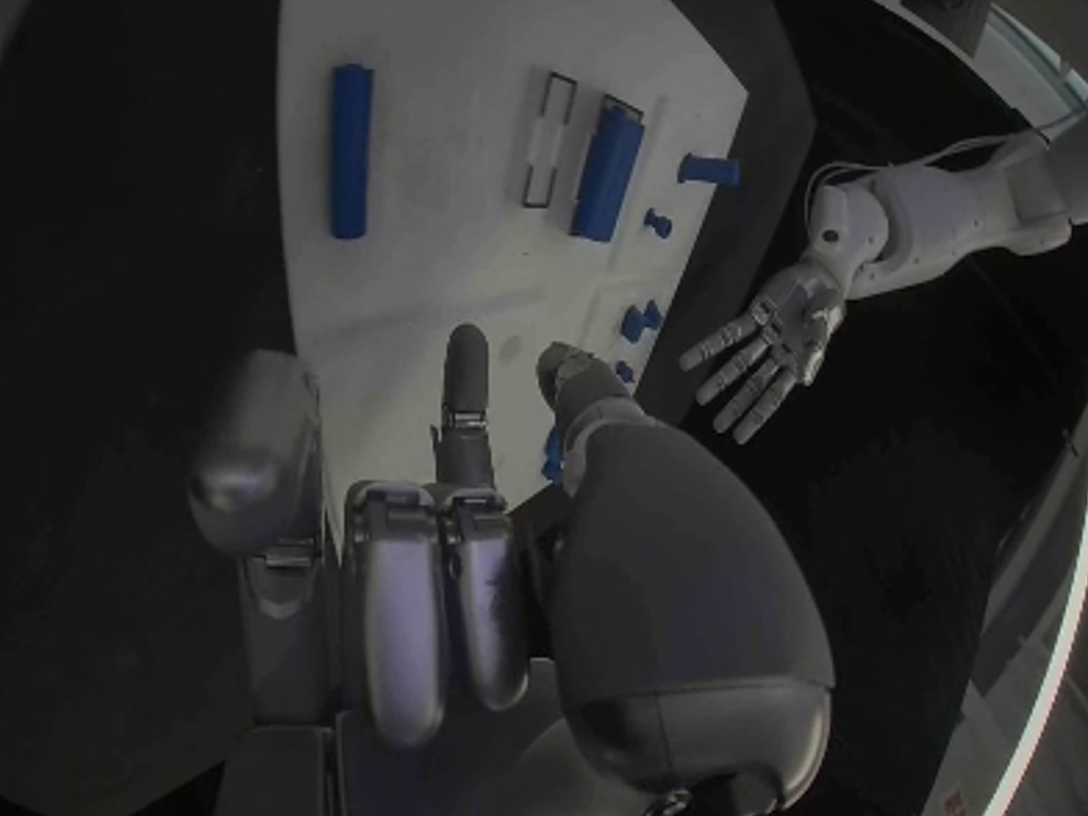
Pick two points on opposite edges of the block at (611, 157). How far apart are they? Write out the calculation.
True size ~ 6.1 cm
Opposite edges: (589, 237), (626, 106)
Size in pixels = sqrt((626 - 589)**2 + (237 - 106)**2) = 136 px
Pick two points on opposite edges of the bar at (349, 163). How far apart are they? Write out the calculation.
True size ~ 5.0 cm
Opposite edges: (347, 240), (353, 65)
Size in pixels = sqrt((353 - 347)**2 + (240 - 65)**2) = 175 px
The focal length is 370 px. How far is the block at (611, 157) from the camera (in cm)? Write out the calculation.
Distance from the camera = focal length * true size / size in pixels = 370 * 6.1 / 136 = 16.6 cm
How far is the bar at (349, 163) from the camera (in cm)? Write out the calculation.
Distance from the camera = focal length * true size / size in pixels = 370 * 5.0 / 175 = 10.6 cm
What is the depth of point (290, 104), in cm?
8.9
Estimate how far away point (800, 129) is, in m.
0.41
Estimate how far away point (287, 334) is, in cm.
13.9
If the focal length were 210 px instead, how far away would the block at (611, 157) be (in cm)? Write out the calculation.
Distance from the camera = focal length * true size / size in pixels = 210 * 6.1 / 136 = 9.4 cm
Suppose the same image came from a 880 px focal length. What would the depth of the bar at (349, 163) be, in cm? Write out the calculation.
Distance from the camera = focal length * true size / size in pixels = 880 * 5.0 / 175 = 25.1 cm
